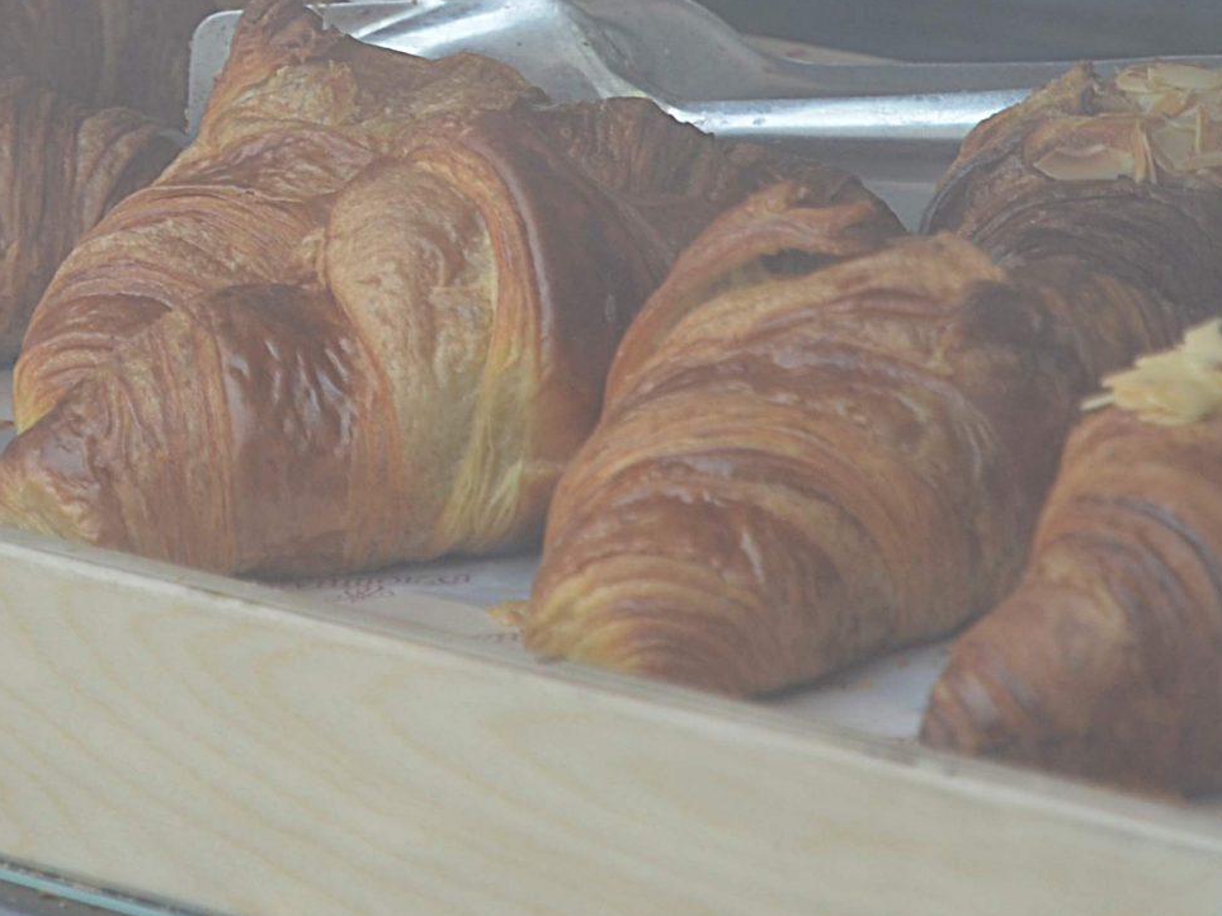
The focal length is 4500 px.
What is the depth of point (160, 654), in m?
0.76
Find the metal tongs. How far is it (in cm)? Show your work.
Position in the image: (683, 70)
Edge pixels: (204, 22), (1218, 61)
Span in the image = √((1218 - 204)² + (61 - 22)²) = 1015 px
Actual span ≈ 17.6 cm
Depth = focal length × actual span / span in the image = 4500 × 17.6 / 1015 = 78.0 cm
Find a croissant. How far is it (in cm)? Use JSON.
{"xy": [352, 314], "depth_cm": 78.5}
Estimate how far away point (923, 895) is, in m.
0.68
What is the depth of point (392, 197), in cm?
79.0
